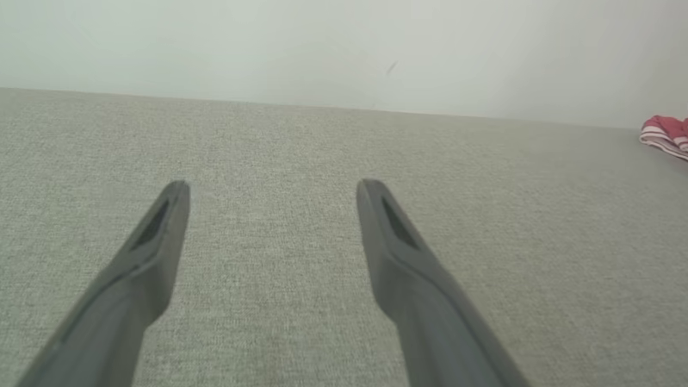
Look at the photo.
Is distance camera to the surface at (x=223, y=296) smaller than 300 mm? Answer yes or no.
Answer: Yes.
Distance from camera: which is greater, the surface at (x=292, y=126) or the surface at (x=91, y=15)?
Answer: The surface at (x=91, y=15).
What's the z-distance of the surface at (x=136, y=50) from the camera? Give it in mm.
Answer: 488 mm.
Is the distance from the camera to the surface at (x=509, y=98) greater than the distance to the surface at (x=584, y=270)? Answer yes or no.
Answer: Yes.
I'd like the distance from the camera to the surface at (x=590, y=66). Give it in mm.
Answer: 696 mm.
